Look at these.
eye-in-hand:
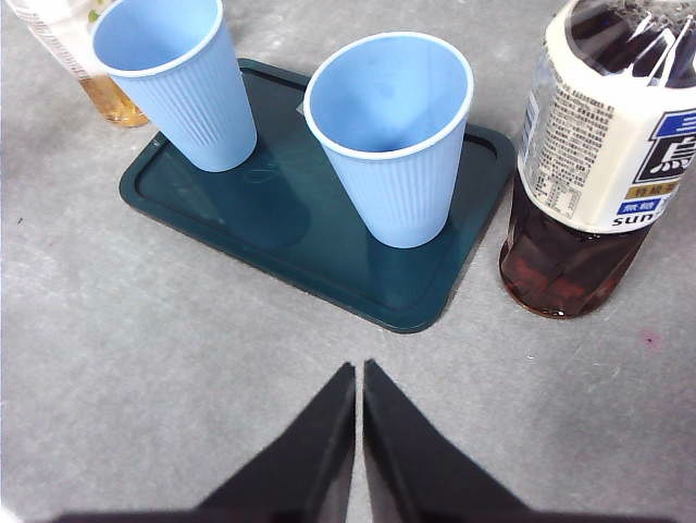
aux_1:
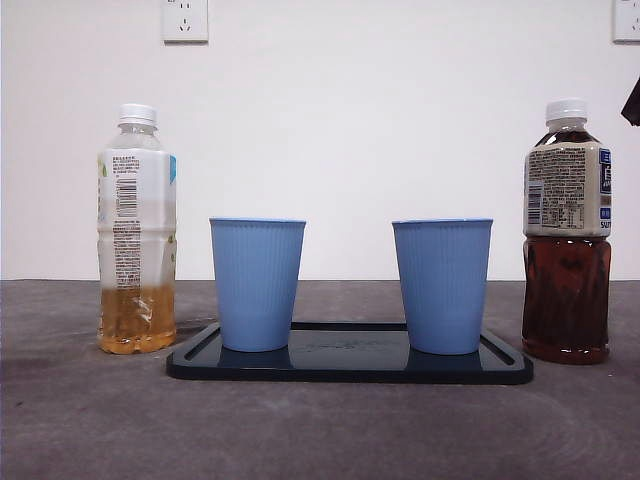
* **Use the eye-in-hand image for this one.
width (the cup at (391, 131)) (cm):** 8
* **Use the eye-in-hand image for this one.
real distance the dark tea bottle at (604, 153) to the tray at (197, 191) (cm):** 28
